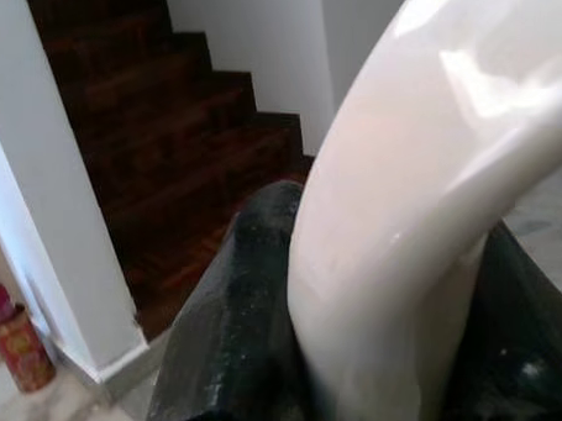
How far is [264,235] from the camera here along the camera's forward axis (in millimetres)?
69

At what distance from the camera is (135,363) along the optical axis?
1.26m

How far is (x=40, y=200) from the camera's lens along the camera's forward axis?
1016 millimetres

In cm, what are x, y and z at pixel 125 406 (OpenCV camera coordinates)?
(-37.8, 47.6, 123.6)

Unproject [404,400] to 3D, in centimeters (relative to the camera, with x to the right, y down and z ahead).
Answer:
(1.5, 2.3, 6.3)

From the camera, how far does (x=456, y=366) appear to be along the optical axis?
6.4 centimetres

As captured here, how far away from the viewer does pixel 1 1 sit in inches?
35.43

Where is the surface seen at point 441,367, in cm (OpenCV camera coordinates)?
(2.0, 1.9, 6.2)

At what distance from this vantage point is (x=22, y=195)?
38.92 inches

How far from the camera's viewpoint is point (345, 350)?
5.8 centimetres

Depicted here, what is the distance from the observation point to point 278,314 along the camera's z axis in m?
0.06

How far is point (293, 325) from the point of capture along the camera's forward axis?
0.202 ft

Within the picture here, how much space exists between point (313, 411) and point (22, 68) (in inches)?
41.42
